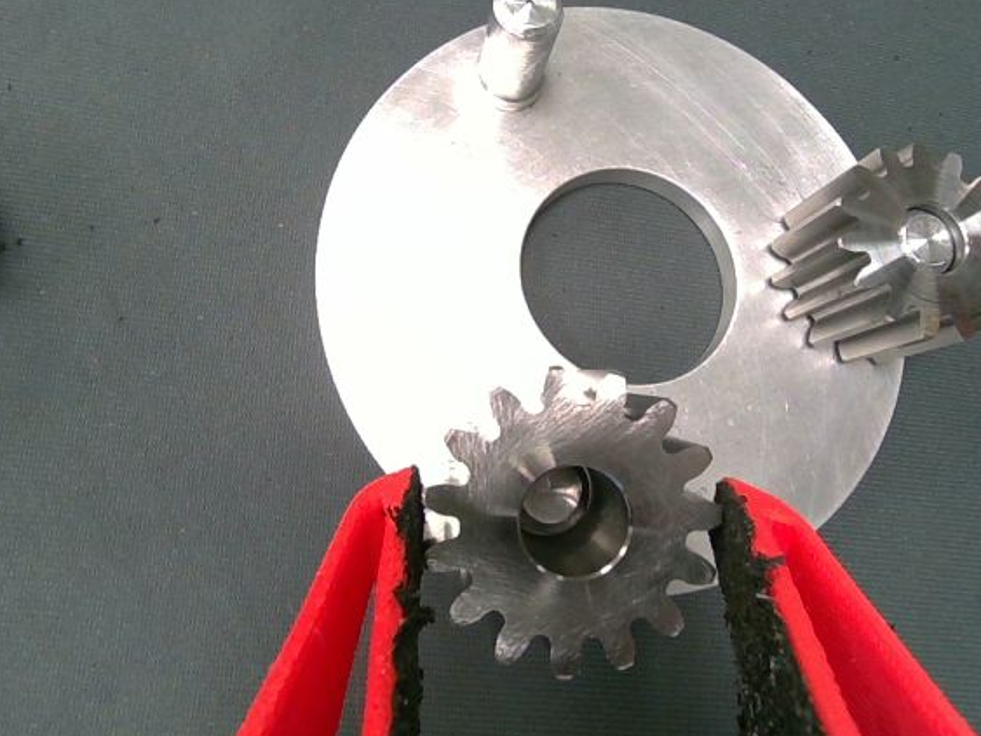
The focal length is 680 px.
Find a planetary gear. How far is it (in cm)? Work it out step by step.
Position in the image: (572, 539)
Endpoints: (565, 368), (580, 653)
Size in pixels = sqrt((580 - 565)^2 + (653 - 368)^2) = 285 px
Real size: about 3.8 cm
Depth = focal length * real size / size in pixels = 680 * 3.8 / 285 = 9.1 cm
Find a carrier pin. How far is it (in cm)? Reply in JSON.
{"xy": [546, 501], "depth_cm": 9.2}
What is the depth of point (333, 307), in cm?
13.9
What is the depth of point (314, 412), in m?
0.140
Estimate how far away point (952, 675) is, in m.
0.149
